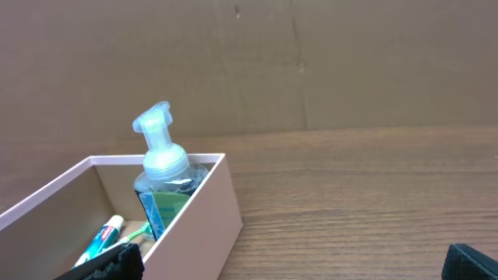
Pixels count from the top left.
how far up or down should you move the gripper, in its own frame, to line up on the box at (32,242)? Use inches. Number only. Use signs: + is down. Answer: 6.1
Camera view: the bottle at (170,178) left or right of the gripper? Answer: left
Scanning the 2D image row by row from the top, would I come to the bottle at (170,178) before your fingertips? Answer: yes
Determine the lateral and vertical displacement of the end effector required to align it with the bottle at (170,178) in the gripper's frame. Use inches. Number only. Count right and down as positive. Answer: [-4.6, 3.4]
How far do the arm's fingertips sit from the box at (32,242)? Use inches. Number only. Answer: 14.1
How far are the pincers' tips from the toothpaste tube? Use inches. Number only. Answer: 14.6
